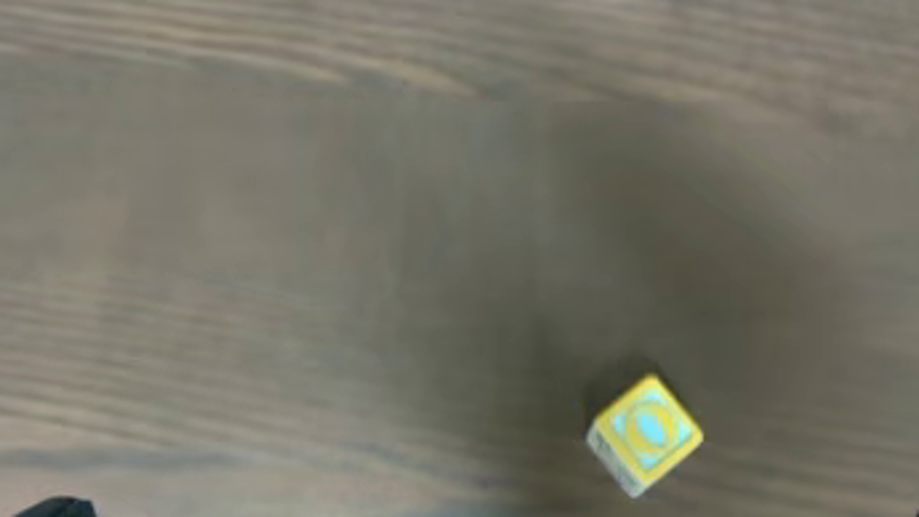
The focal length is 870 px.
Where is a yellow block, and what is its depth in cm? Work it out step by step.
Pixel: (643, 435)
Edge pixels: (615, 400), (670, 468)
Span in pixels = sqrt((670 - 615)^2 + (468 - 400)^2) = 87 px
Actual span: about 3.1 cm
Distance from the camera = focal length * actual span / span in pixels = 870 * 3.1 / 87 = 31.0 cm
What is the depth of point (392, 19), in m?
0.430
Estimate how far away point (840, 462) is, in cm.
34.2
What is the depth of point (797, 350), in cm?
36.1
